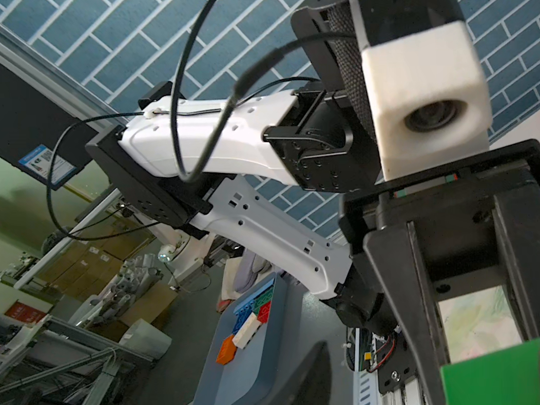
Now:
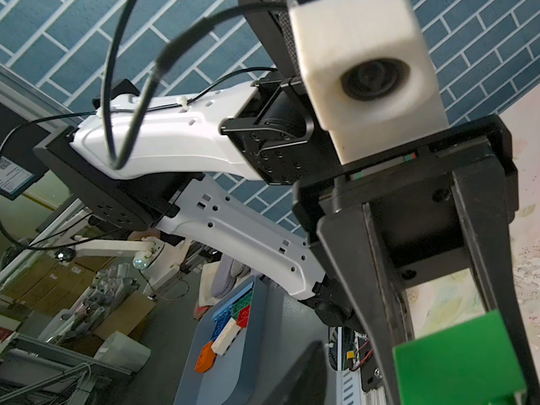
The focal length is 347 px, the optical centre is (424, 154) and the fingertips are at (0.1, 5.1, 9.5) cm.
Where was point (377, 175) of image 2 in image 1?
[420, 194]
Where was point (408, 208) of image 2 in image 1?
[446, 226]
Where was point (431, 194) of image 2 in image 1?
[472, 216]
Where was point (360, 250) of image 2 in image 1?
[405, 268]
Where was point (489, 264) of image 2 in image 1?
[529, 289]
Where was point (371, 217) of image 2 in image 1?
[416, 236]
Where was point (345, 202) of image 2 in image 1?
[390, 219]
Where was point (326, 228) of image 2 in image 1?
[372, 244]
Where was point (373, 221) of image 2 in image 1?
[417, 240]
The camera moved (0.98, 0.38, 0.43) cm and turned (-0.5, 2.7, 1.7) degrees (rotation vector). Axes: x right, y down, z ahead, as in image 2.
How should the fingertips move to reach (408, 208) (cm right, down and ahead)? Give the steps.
In image 1: (446, 226)
Lens distortion: small
Without the rotation = (446, 226) rotated by (0.5, -2.7, -1.7) degrees = (432, 222)
Parallax in x = 432 - 408 = 24 px
Pixels from centre = 432 - 424 = 8 px
Depth = (focal length * move right - pixels from centre * move ahead) / parallax = (347 * 0.98 - 8 * 0.43) / 24 = (340.06 - 3.44) / 24 = 336.62 / 24 = 14.0 cm
Right of the camera: about -0.7 cm
Down from the camera: about 2.0 cm
From the fingertips = (right, down, depth) - fingertips = (-0.7, 2.0, 14.0) - (0.1, 5.1, 9.5) = (-0.8, -3.1, 4.5) cm
Between the fingers? no
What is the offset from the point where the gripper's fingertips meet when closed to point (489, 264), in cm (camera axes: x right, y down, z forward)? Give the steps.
In image 1: (529, 289)
Lens distortion: small
Without the rotation = (529, 289) rotated by (0.5, -2.7, -1.7) degrees = (515, 281)
Parallax in x = 515 - 489 = 26 px
Pixels from centre = 515 - 424 = 91 px
Depth = (focal length * move right - pixels from centre * move ahead) / parallax = (347 * 0.98 - 91 * 0.43) / 26 = (340.06 - 39.13) / 26 = 300.93 / 26 = 11.6 cm
Right of the camera: about 2.2 cm
Down from the camera: about 3.4 cm
From the fingertips = (right, down, depth) - fingertips = (2.2, 3.4, 11.6) - (0.1, 5.1, 9.5) = (2.1, -1.7, 2.1) cm
Between the fingers? no
